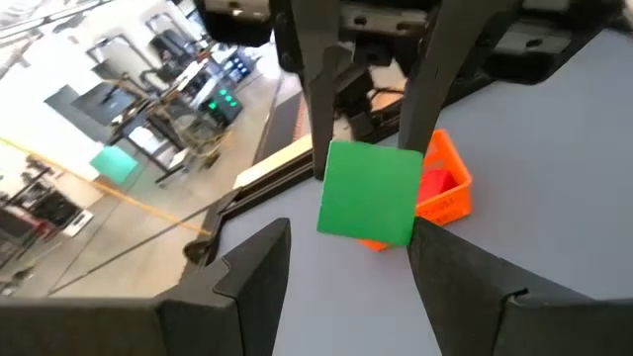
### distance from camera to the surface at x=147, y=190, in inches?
183 in.

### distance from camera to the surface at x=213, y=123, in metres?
4.54 m.

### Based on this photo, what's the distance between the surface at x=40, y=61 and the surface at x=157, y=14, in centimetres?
170 cm.

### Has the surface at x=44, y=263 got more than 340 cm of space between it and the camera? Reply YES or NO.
YES.

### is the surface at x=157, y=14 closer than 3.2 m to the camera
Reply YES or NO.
NO.

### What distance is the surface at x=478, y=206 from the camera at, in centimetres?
36 cm.

